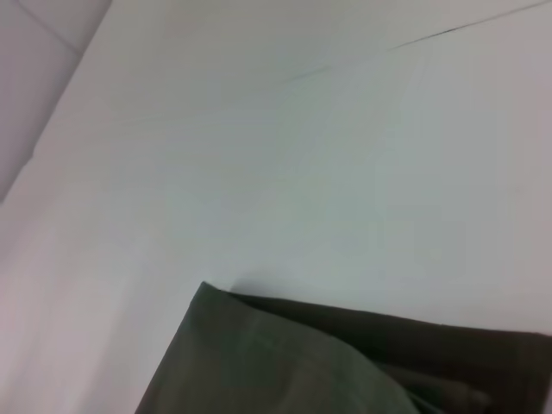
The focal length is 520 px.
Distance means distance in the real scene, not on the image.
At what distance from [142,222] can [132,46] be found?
0.41 meters

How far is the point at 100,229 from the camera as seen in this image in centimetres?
59.1

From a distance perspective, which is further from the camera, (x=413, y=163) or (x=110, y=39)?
(x=110, y=39)

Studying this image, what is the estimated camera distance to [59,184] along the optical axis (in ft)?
2.41

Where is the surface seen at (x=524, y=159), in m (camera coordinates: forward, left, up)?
(0.298, -0.138, 0.027)

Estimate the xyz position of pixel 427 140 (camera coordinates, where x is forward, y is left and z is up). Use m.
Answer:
(0.350, -0.098, 0.046)

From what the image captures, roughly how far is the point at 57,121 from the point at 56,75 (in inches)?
4.63

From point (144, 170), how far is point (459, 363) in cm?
42.9

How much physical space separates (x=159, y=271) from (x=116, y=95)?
0.39 meters

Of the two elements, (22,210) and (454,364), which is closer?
(454,364)

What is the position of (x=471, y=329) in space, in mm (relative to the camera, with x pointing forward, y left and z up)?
(267, -97, -61)

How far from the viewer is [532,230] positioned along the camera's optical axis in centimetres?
27.5

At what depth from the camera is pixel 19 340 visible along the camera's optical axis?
0.58m

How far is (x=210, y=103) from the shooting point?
0.57 metres

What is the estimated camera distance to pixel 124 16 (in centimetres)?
93.7

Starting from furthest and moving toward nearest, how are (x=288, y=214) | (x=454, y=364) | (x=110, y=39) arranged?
1. (x=110, y=39)
2. (x=288, y=214)
3. (x=454, y=364)

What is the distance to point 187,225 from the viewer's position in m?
0.48

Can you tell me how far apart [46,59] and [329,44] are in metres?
0.65

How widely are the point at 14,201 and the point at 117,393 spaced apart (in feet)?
1.66

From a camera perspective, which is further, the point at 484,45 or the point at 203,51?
the point at 203,51

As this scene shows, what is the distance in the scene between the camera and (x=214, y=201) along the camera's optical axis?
47.5 cm

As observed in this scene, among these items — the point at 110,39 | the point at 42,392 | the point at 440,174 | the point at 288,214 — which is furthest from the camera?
the point at 110,39

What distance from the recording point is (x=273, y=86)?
509mm
